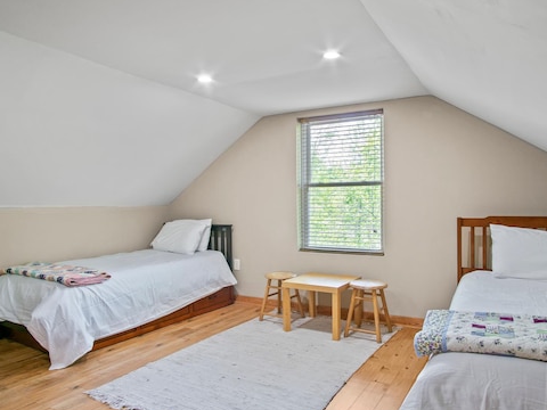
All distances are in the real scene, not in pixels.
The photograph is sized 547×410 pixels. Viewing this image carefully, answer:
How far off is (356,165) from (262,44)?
1871 millimetres

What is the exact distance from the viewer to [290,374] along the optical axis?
2.69 meters

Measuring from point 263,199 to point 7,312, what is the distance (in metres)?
2.56

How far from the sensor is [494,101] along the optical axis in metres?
2.44

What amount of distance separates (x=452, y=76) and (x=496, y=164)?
4.21 feet

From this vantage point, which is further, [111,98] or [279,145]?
[279,145]

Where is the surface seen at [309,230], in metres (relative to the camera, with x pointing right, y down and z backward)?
(0.40, 0.29, -4.36)

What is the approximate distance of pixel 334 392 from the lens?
7.91 feet

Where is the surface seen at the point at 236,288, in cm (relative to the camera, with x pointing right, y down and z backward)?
(-44, 101, -476)

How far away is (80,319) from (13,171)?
4.54 ft

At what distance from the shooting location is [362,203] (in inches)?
158

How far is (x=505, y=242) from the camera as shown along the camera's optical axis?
2941 mm

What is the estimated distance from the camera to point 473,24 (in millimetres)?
1445

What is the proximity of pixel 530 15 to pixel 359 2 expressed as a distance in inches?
40.6

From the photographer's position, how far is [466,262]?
3392 mm

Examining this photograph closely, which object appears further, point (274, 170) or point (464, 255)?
point (274, 170)

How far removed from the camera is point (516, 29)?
1244 mm

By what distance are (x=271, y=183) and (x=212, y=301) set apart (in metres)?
1.47

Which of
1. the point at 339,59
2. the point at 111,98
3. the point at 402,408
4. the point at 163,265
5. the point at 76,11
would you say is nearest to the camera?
the point at 402,408

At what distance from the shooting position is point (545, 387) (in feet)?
4.31

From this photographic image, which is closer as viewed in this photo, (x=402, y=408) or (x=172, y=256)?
(x=402, y=408)

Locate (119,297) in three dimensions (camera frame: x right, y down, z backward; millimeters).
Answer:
(-1268, 769, -3330)

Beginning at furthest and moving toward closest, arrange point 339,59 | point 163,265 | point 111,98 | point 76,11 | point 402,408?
point 163,265 → point 111,98 → point 339,59 → point 76,11 → point 402,408
